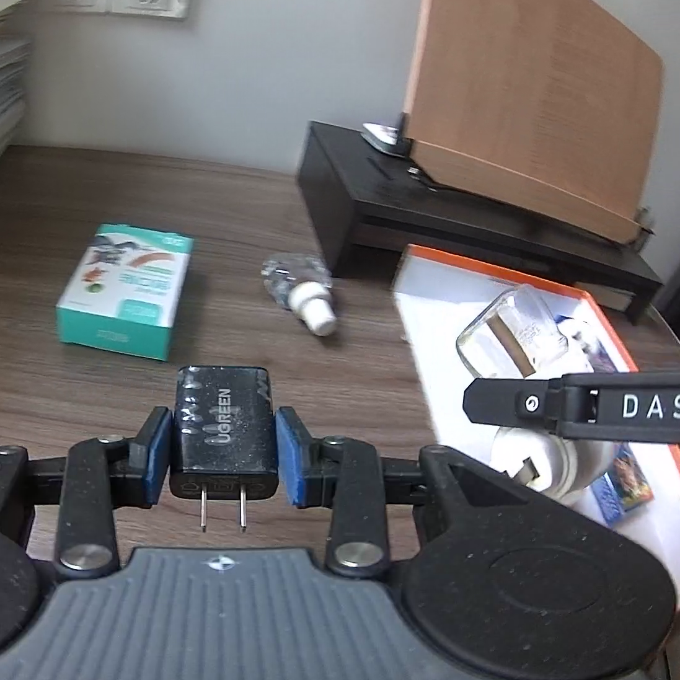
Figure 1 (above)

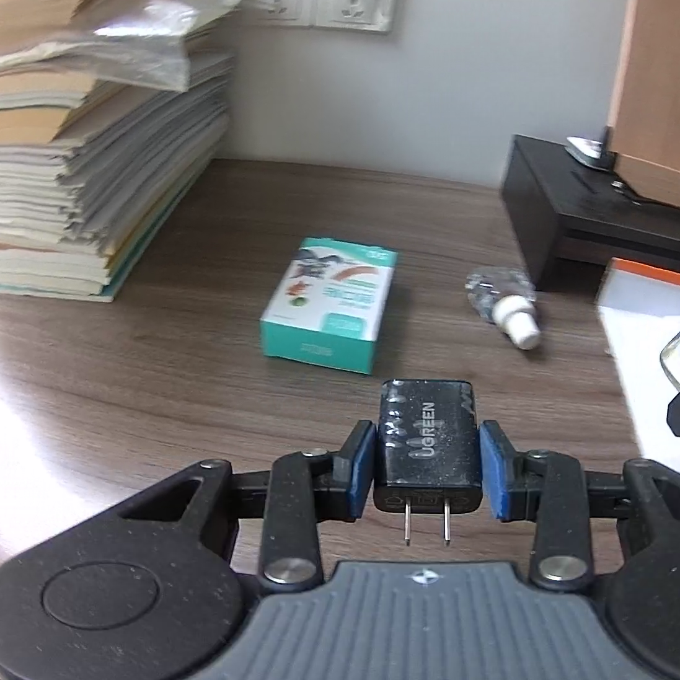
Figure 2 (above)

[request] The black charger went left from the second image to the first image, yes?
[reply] yes
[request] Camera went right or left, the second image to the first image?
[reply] right
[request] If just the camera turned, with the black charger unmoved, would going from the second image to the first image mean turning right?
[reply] yes
